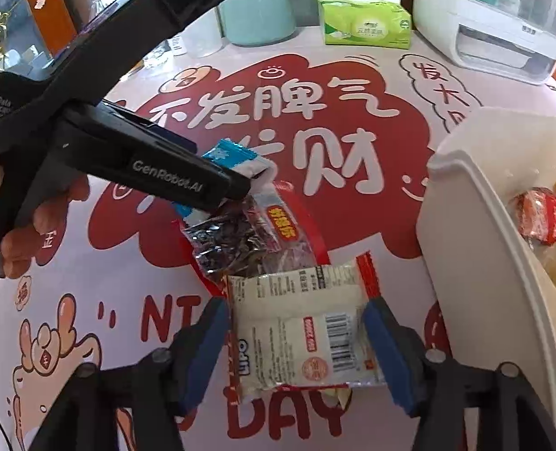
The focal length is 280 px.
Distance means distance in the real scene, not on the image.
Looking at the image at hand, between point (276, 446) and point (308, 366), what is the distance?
5.8 cm

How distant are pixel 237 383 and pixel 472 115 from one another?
0.16 metres

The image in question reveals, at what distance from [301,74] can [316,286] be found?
0.25 m

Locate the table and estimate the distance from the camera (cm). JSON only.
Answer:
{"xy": [86, 280], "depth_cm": 17.4}

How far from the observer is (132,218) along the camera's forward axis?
19.8cm

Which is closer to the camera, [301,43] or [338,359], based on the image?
[338,359]

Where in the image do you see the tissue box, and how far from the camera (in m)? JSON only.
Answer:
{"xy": [365, 23], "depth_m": 0.278}

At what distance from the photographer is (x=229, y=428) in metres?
0.12

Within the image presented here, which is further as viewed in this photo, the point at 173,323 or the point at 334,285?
the point at 173,323

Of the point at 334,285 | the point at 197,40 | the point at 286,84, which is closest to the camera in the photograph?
the point at 334,285

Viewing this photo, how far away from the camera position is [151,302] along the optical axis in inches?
6.27

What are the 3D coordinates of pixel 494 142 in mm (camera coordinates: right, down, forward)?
(117, -47, 110)

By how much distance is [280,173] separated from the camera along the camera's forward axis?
7.85 inches

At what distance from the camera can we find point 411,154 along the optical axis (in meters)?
0.20

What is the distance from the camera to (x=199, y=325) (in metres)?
0.09

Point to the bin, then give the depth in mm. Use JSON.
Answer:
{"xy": [466, 244], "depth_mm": 95}

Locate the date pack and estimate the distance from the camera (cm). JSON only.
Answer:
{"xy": [251, 235], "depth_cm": 15.5}

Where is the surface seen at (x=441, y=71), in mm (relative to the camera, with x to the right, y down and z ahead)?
(209, -205, 268)

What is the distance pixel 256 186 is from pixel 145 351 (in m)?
0.13

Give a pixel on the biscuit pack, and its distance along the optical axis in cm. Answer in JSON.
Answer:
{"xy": [301, 325], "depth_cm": 11.1}

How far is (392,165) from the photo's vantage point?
191mm

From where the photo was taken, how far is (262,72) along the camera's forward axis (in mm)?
291
